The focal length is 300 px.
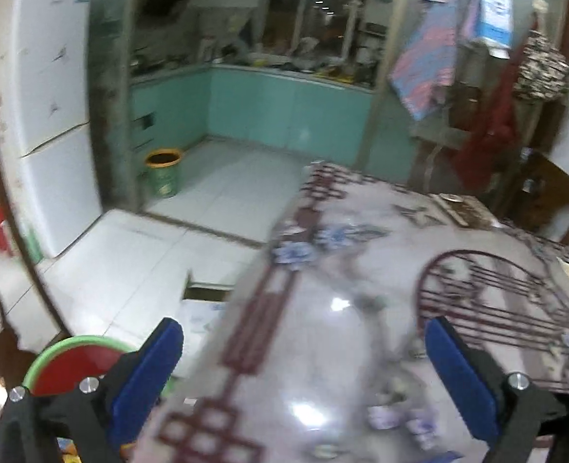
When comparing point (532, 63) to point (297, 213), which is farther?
point (532, 63)

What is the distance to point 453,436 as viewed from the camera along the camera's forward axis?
233 mm

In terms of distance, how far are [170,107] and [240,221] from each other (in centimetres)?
110.5

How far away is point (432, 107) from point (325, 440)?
1131mm

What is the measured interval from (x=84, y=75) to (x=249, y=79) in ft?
5.12

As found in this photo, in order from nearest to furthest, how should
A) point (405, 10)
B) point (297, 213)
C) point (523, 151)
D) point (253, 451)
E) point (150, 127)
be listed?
point (253, 451), point (297, 213), point (405, 10), point (523, 151), point (150, 127)

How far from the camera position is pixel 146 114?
70.05 inches

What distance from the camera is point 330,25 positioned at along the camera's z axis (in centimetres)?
246.1

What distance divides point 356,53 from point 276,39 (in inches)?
32.66

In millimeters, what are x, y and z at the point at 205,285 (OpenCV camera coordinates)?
(-302, 205, 1105)

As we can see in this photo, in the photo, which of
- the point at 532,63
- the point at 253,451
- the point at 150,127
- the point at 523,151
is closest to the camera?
the point at 253,451

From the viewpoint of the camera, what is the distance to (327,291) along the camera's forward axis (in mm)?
402

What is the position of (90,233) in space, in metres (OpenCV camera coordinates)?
(-1.149, 0.007, 1.505)

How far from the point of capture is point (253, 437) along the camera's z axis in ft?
0.76

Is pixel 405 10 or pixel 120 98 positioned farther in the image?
pixel 120 98

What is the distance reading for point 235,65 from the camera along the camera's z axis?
245.5cm

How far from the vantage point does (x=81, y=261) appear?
4.344 feet

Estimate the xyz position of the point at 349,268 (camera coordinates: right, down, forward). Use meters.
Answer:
(0.098, 0.056, 0.447)

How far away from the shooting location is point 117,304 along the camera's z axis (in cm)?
116.9

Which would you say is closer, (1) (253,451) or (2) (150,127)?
(1) (253,451)

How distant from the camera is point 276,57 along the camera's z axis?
8.630 feet

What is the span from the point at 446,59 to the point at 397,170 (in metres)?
0.55

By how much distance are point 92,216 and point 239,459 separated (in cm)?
177.4
